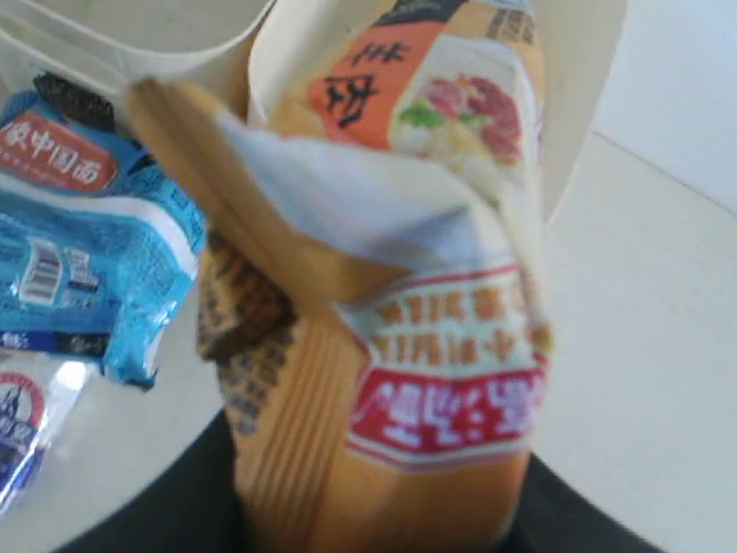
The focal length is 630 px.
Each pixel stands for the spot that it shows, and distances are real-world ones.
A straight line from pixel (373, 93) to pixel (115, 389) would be 34.7 centimetres long.
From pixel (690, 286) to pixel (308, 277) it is 51.5 centimetres.
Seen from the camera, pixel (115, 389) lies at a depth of 38.2 centimetres.
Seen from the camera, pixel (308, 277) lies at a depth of 7.1 centimetres.
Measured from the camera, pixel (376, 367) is 6.8 centimetres away.
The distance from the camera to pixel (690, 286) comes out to 51.3 centimetres.
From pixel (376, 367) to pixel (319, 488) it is 1.5 centimetres.
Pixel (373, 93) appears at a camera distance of 8.3 centimetres.
